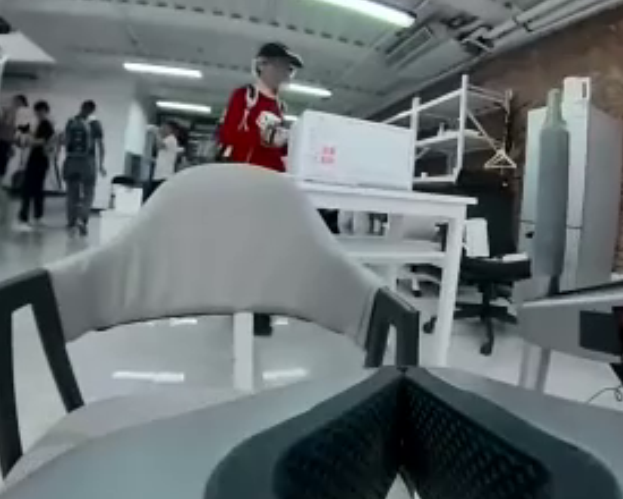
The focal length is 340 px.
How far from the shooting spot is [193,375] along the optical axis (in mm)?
1449

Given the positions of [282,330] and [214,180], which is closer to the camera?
[214,180]

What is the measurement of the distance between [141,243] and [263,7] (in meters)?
4.199

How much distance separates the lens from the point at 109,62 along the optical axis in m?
4.813

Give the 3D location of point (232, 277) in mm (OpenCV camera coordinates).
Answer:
(-144, 52, 637)

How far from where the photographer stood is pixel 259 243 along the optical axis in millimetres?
639

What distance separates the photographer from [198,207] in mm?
621

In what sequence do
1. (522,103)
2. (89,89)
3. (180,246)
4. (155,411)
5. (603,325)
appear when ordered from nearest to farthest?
(603,325) → (155,411) → (180,246) → (522,103) → (89,89)

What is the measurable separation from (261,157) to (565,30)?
2.928 m

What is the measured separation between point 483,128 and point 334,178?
284.3 cm

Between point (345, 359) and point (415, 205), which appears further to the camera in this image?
point (345, 359)

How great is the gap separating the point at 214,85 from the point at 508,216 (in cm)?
487.2

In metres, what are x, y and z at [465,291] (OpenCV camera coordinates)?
(1.284, 0.388, 2.704)

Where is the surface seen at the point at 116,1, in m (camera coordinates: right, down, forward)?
(-2.635, -2.943, 3.525)

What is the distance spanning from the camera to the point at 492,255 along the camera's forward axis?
2055 millimetres

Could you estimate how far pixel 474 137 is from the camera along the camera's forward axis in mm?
2889

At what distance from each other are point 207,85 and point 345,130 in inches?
190.91

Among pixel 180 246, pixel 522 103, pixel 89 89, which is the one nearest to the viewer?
pixel 180 246

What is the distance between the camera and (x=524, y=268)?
1.685 meters

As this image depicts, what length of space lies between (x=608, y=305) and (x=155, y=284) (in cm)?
62.6

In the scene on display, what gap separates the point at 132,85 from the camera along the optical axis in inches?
198.72

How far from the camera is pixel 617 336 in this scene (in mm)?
111

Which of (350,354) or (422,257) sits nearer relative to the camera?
(422,257)
